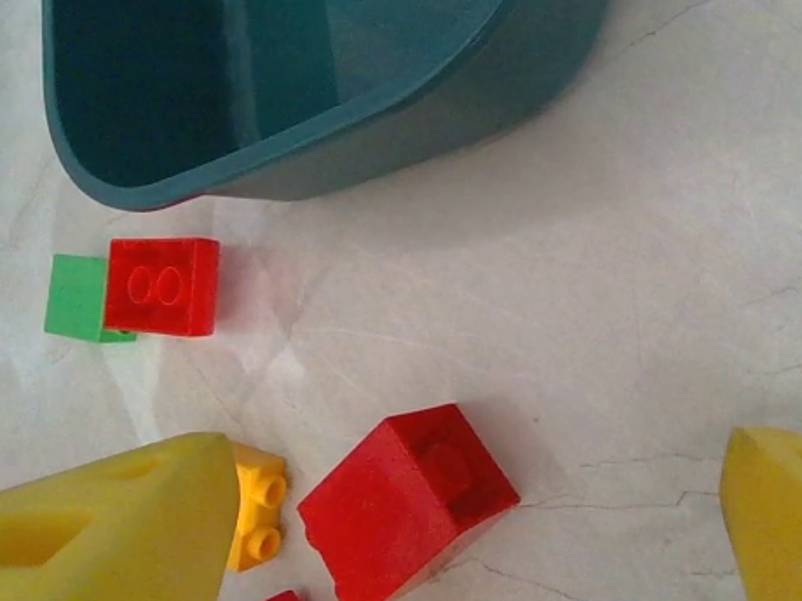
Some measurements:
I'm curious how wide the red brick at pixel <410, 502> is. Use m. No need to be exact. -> 0.03 meters
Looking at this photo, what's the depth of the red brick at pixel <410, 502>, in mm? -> 157 millimeters
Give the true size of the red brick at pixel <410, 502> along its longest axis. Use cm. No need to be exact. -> 5 centimeters
